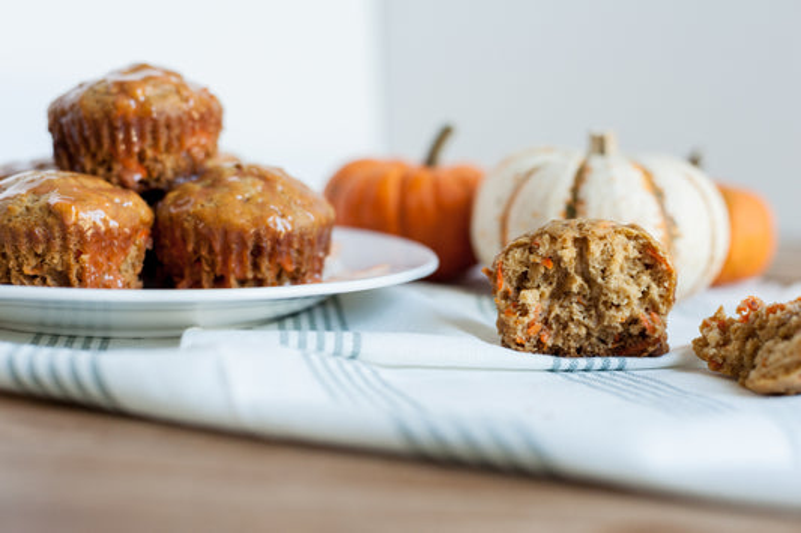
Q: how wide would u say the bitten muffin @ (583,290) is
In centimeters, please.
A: 6.5 cm.
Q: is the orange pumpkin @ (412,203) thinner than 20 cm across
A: Yes.
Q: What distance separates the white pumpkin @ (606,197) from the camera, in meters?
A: 0.544 m.
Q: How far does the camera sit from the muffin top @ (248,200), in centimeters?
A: 47.8 cm.
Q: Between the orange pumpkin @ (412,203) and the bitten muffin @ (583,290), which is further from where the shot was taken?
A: The orange pumpkin.
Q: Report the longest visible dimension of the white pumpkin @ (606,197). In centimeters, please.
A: 11.2 cm.
